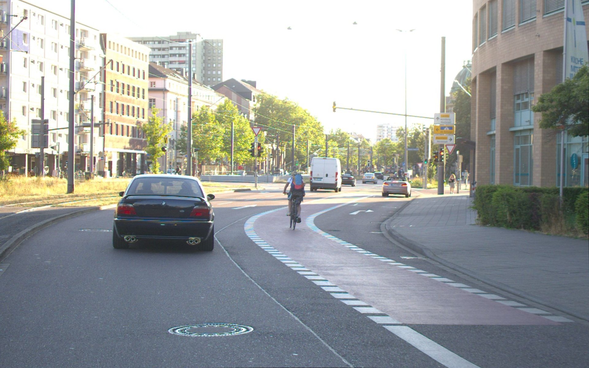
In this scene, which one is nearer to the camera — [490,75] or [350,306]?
[350,306]

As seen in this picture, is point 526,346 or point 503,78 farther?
point 503,78

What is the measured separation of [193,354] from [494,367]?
2350 millimetres

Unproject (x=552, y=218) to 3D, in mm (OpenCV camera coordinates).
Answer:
(6115, 892, 24735)

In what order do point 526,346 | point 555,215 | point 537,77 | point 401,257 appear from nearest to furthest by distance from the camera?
point 526,346 → point 401,257 → point 555,215 → point 537,77

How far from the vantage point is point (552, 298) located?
502 inches

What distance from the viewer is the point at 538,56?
161 ft

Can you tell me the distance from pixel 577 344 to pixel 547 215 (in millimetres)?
15962

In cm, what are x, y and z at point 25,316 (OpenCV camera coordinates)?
(-264, 134, 1035)

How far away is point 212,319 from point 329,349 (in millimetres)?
1939

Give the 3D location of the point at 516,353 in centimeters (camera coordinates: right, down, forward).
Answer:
(187, 144, 876)

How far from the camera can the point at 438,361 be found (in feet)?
26.9

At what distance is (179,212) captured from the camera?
711 inches

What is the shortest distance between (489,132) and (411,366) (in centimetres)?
5008

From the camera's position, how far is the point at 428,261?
18.4 m

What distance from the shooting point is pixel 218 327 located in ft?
32.2

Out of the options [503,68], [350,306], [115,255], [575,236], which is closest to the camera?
[350,306]

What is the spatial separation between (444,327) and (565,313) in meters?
1.95

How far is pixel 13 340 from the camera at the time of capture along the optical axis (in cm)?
900

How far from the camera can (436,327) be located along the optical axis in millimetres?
10023

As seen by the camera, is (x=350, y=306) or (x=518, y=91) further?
(x=518, y=91)

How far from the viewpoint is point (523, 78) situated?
51409 mm

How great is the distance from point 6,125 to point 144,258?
47.3 meters
